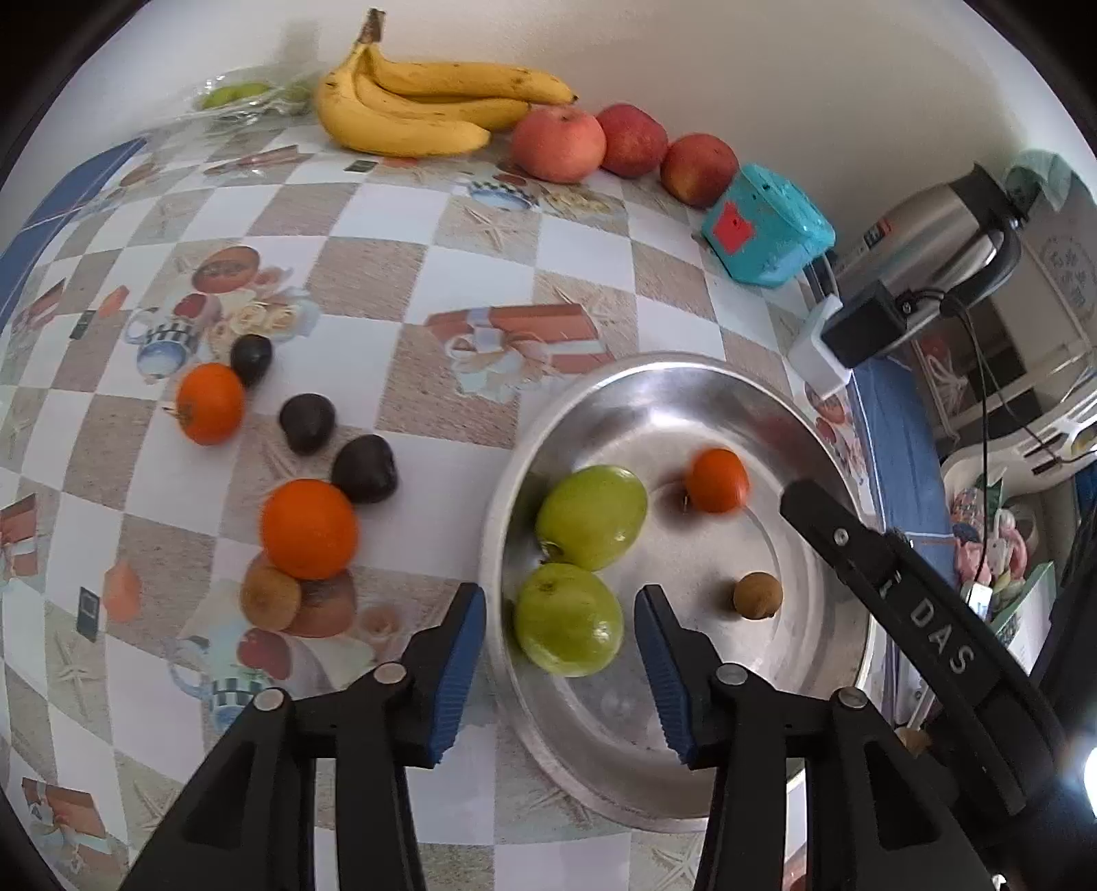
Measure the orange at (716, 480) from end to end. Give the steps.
Physical span ≈ 3.3 cm
Opposite edges: (716, 447), (716, 515)
Span in the image = 515 - 447 = 68 px
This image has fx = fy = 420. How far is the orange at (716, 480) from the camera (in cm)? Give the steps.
Distance from the camera = focal length * physical span / span in the image = 420 * 3.3 / 68 = 20.4 cm
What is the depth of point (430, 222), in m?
0.224
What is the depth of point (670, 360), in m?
0.199
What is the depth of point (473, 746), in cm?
14.9
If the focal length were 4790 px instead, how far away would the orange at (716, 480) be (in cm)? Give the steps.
Distance from the camera = focal length * physical span / span in the image = 4790 * 3.3 / 68 = 232.5 cm
